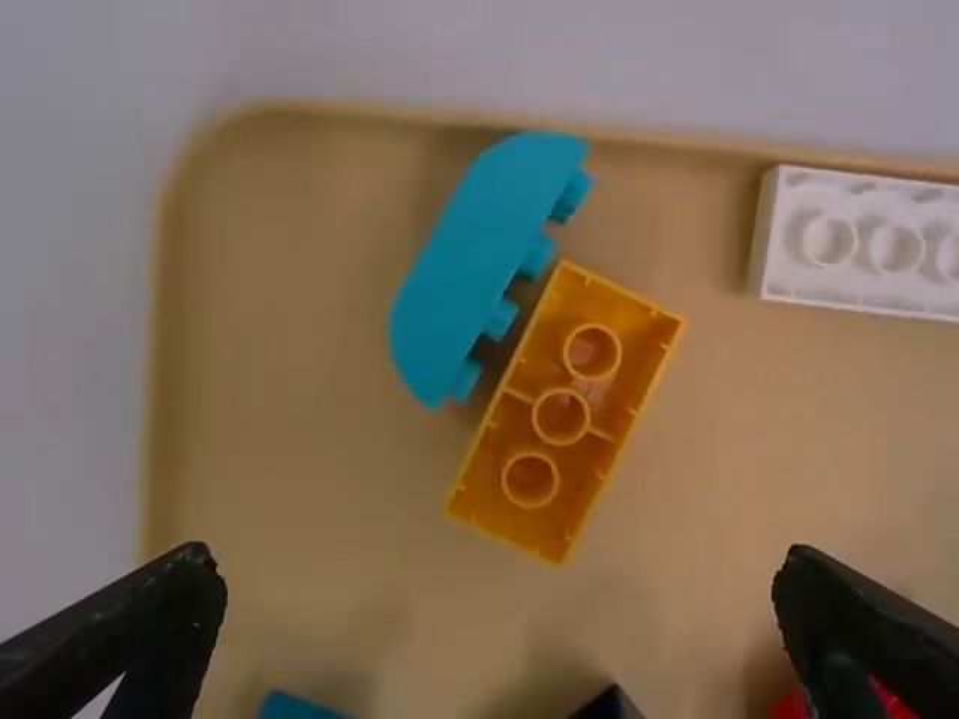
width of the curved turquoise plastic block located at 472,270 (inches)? ~0.8 inches
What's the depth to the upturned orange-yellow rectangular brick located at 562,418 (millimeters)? ~138 millimeters
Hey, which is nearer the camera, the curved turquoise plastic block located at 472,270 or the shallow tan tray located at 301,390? The curved turquoise plastic block
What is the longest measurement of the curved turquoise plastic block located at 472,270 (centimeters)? ~6.2 centimeters
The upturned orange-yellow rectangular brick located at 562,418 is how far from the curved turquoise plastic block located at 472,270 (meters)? ~0.041 meters
